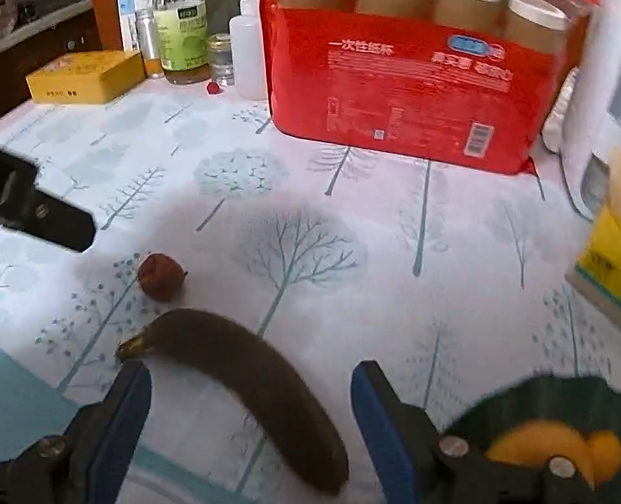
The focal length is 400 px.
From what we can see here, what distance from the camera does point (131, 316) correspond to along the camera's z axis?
24.3cm

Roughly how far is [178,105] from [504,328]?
435mm

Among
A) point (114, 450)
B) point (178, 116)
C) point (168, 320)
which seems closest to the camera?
point (114, 450)

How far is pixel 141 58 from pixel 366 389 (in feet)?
1.939

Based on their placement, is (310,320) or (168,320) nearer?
(168,320)

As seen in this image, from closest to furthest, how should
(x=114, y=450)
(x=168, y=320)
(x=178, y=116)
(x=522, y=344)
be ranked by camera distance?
(x=114, y=450), (x=168, y=320), (x=522, y=344), (x=178, y=116)

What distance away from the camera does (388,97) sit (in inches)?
13.37

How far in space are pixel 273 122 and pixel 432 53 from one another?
188mm

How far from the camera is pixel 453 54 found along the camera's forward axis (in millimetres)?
293

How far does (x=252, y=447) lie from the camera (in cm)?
19.1

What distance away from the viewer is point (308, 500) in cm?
17.3

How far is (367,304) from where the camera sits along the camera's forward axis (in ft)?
0.861

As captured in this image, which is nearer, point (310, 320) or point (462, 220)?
point (310, 320)

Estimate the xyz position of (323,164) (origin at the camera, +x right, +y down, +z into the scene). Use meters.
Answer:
(0.013, -0.082, 0.372)

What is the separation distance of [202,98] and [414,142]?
277 millimetres

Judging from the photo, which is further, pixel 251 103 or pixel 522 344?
pixel 251 103

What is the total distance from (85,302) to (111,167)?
0.175 metres

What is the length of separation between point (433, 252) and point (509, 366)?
10.5 cm

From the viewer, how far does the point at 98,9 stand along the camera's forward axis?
1.856 ft

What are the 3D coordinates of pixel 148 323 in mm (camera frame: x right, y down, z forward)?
(-104, 47, 240)

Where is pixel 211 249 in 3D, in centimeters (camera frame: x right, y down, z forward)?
(-7.4, -0.2, 28.9)

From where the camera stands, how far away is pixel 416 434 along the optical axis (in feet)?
0.281

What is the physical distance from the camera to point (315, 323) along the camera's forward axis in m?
0.249
